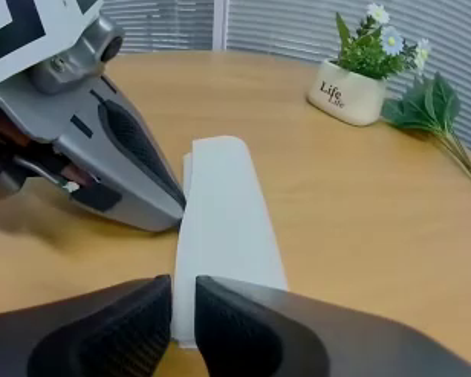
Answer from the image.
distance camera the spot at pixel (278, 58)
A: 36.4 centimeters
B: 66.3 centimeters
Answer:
B
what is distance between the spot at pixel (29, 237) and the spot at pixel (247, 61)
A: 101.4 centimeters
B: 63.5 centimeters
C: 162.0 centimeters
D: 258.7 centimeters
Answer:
B
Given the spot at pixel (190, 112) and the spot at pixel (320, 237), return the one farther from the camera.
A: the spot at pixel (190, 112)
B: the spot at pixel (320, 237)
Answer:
A
